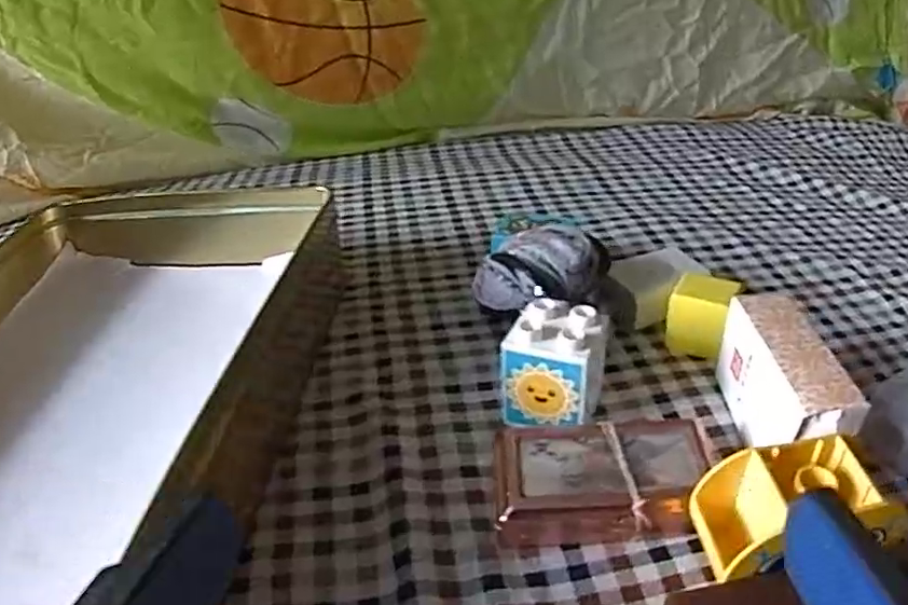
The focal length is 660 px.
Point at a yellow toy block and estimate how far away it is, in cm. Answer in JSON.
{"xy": [698, 304], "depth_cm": 27.7}
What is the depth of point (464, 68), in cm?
50.0
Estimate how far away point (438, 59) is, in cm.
49.0
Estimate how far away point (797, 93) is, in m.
0.60
